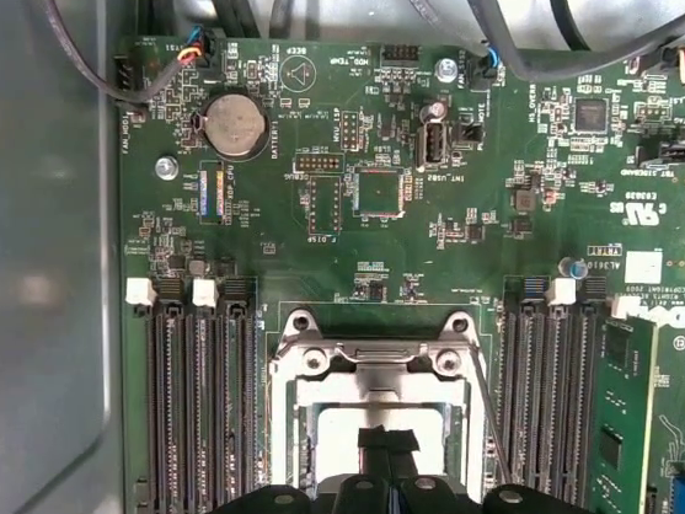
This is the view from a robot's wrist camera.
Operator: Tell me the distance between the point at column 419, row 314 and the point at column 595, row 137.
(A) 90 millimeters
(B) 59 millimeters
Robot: A
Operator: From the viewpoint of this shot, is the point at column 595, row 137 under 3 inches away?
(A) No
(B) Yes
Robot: A
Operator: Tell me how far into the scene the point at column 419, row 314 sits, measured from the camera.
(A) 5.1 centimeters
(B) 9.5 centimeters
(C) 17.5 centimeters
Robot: C
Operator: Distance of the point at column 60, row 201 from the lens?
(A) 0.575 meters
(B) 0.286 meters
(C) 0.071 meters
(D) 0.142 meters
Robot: D
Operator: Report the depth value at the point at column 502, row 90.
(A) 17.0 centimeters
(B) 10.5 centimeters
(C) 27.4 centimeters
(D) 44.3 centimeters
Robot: A
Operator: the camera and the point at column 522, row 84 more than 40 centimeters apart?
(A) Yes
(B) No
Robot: B
